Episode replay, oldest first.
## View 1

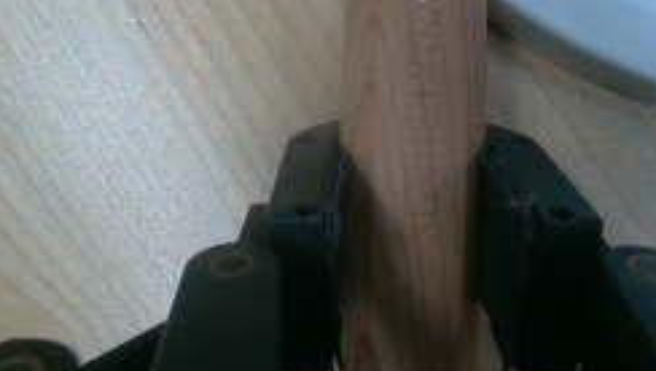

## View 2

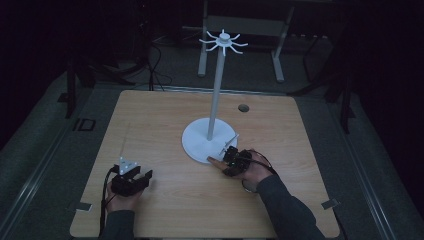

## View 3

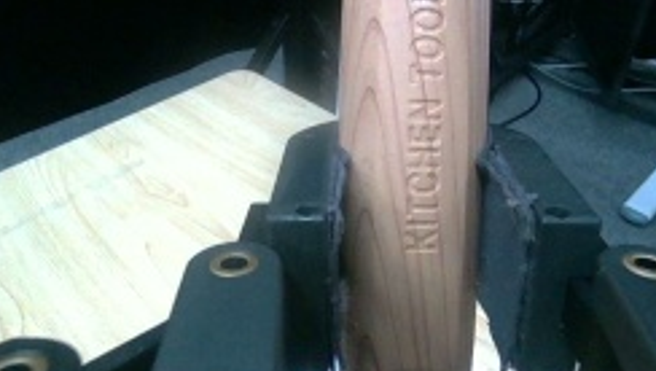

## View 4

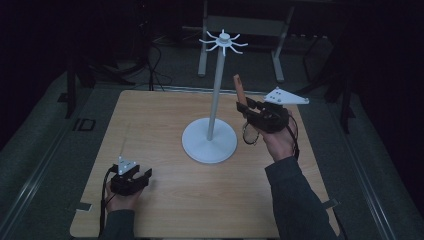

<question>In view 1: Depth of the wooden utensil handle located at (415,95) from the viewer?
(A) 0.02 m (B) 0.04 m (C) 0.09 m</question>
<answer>(C)</answer>
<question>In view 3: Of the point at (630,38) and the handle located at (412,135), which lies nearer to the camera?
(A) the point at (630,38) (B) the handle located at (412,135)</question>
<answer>(B)</answer>
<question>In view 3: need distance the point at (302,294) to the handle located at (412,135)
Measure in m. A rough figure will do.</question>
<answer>0.03 m</answer>
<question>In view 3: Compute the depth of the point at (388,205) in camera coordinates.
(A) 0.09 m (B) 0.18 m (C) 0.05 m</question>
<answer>(A)</answer>
